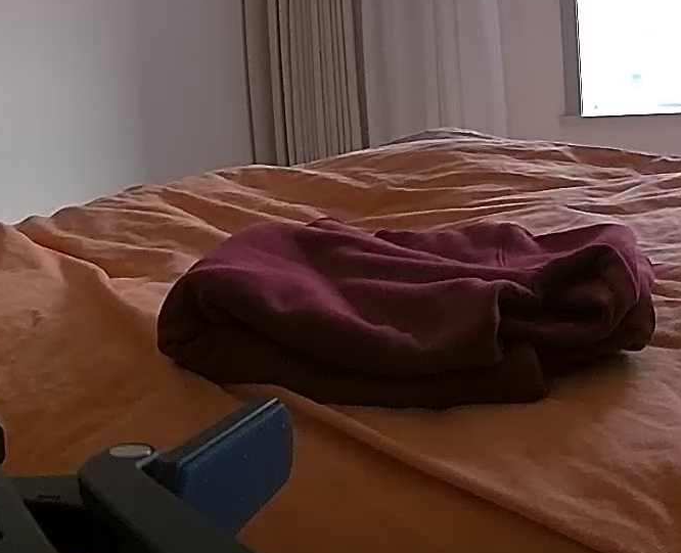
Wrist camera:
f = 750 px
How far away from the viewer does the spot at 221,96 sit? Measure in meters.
3.074 meters

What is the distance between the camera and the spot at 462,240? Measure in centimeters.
53.9 centimeters

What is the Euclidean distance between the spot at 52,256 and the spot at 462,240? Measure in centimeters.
40.2 centimeters

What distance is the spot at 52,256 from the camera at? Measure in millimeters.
697 millimeters

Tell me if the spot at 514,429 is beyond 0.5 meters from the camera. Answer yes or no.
no

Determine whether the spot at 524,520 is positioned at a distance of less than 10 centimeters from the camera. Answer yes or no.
no

